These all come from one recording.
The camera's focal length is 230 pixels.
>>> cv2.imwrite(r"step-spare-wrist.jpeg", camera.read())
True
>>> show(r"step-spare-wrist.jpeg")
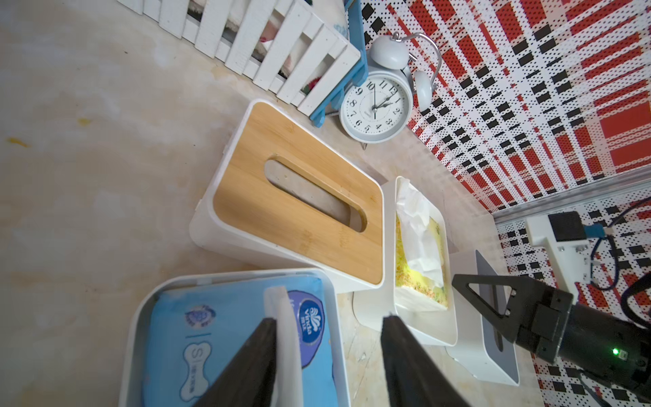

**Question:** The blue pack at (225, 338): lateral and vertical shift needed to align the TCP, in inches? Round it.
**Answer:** left 2 inches, down 1 inch

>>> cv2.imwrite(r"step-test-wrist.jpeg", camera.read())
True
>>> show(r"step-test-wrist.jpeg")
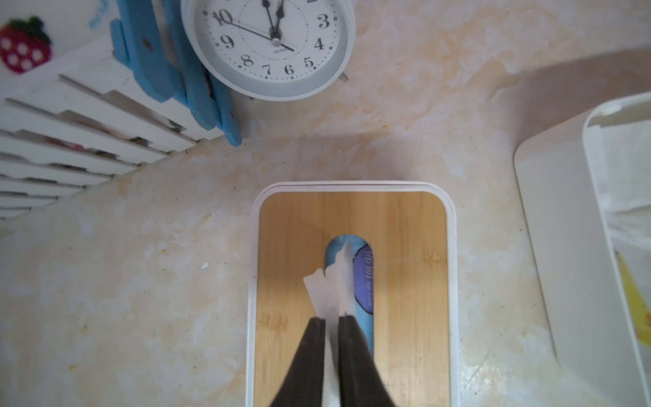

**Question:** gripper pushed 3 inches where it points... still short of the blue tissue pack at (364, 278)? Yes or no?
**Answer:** no

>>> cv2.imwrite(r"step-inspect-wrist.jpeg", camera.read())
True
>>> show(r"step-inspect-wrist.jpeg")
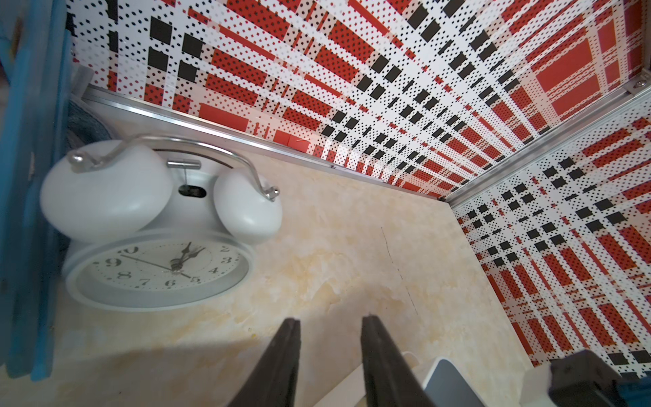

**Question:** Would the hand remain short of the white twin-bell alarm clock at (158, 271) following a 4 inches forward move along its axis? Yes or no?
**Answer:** no

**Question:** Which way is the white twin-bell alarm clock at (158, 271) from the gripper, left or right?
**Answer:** left

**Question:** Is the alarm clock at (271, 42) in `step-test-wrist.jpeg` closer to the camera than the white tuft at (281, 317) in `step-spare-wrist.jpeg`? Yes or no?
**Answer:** no

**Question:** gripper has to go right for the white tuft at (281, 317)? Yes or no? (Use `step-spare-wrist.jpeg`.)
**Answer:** no

